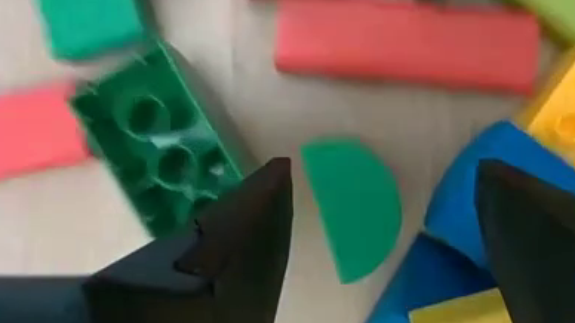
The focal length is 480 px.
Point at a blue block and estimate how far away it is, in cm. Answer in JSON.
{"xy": [457, 202], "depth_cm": 13.1}
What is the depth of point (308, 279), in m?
0.152
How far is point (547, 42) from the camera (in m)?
0.148
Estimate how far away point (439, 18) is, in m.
0.137
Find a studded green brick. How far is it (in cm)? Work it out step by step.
Pixel: (160, 137)
Edges: (111, 171), (205, 111)
Span in pixels = sqrt((205 - 111)^2 + (171 - 111)^2) = 112 px
Physical span ≈ 2.9 cm
Depth = focal length * physical span / span in pixels = 480 * 2.9 / 112 = 12.4 cm
